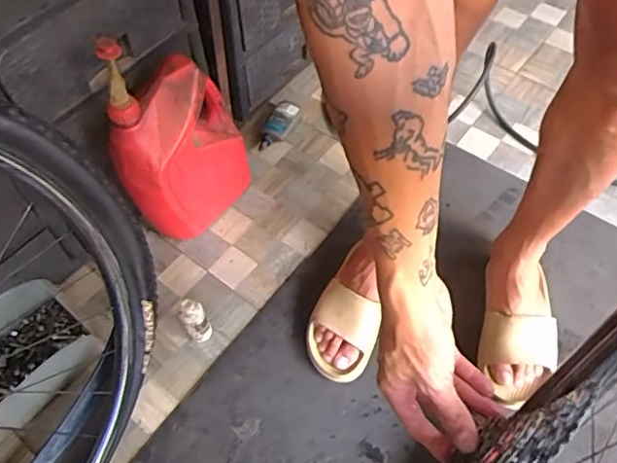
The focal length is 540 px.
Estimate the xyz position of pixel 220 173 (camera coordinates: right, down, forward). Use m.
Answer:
(-0.158, -0.103, 0.963)

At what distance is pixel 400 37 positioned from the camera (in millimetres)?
306

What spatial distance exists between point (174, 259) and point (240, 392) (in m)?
0.291

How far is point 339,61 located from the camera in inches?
12.23

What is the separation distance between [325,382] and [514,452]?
18.63 inches

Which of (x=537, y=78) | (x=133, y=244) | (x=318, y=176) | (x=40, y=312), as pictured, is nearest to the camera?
(x=133, y=244)

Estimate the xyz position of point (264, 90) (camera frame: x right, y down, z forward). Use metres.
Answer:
(-0.100, -0.319, 1.231)

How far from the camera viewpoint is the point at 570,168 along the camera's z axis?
27.45 inches

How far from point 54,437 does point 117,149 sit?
43.9 centimetres

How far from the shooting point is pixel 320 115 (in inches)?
48.38

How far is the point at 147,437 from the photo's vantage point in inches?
32.55

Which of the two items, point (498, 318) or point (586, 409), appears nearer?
point (586, 409)

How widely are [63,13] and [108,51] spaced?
0.083 metres

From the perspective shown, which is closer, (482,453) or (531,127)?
(482,453)

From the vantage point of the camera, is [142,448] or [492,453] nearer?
[492,453]

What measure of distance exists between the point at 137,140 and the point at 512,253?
0.606m

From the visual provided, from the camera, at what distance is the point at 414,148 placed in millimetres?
348

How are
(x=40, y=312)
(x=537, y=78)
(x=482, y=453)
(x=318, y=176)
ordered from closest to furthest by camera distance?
(x=482, y=453) → (x=40, y=312) → (x=318, y=176) → (x=537, y=78)

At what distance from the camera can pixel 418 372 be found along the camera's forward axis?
432mm

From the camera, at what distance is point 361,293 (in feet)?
2.901

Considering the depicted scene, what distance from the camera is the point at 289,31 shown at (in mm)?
1177

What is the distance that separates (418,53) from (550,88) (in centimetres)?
110.2

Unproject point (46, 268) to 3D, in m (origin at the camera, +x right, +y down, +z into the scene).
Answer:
(-0.453, 0.065, 0.914)
